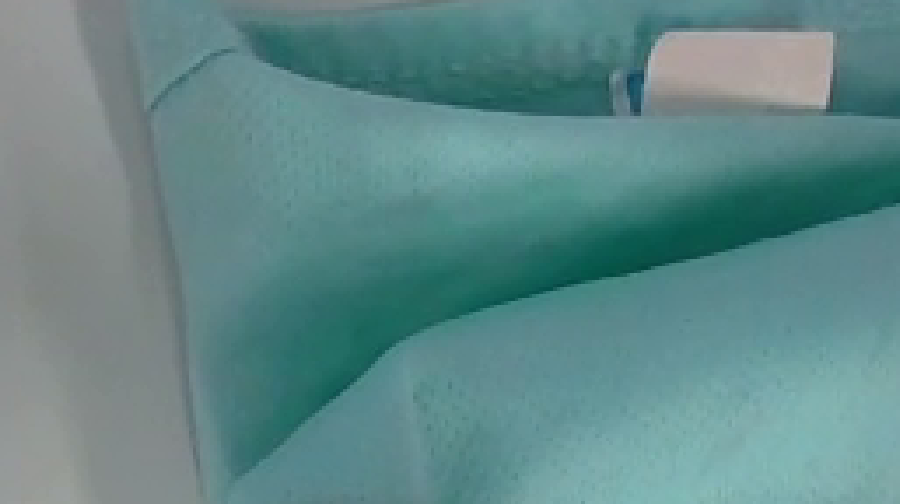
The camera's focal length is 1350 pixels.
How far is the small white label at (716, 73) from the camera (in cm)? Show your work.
Real span ≈ 2.4 cm
Edges: (649, 73), (831, 73)
Apparent span = 831 - 649 = 182 px
Depth = focal length * real span / apparent span = 1350 * 2.4 / 182 = 17.8 cm
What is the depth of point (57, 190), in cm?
17.4
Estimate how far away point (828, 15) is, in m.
0.184
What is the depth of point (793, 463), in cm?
17.3
